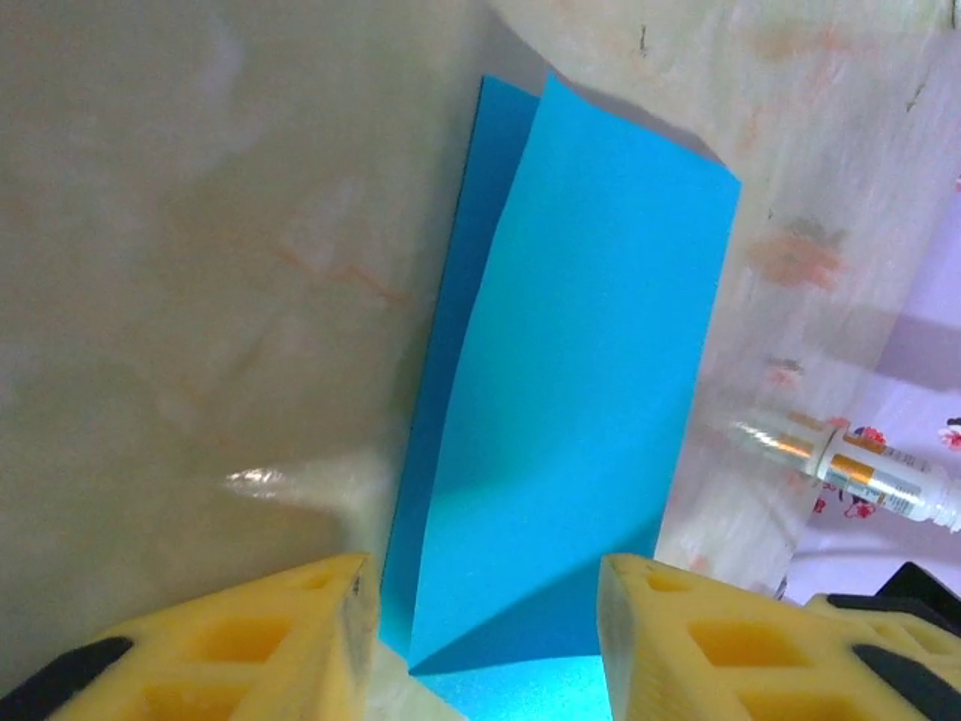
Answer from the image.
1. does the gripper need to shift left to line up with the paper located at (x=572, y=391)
no
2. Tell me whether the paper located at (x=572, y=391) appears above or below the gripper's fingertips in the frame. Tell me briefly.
The paper located at (x=572, y=391) appears above the gripper's fingertips in the frame.
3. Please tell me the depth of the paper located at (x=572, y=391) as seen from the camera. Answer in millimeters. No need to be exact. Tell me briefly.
Estimated at 111 millimeters.
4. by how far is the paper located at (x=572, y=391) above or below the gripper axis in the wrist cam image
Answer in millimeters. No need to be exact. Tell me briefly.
13 millimeters up relative to the gripper axis.
